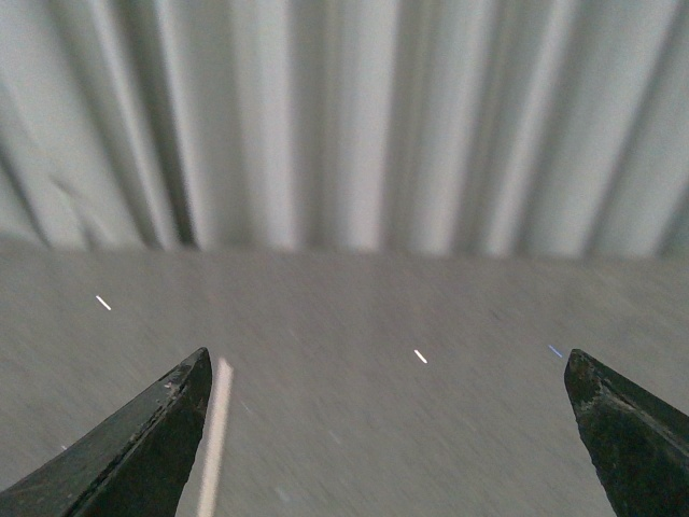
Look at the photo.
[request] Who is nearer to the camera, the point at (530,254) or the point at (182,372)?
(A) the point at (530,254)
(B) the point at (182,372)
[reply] B
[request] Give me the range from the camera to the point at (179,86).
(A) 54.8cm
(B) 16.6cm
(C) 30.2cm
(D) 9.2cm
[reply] A
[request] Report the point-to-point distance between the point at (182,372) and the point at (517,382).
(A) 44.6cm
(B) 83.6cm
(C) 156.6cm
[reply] A
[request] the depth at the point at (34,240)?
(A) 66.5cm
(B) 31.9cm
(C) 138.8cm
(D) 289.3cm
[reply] A
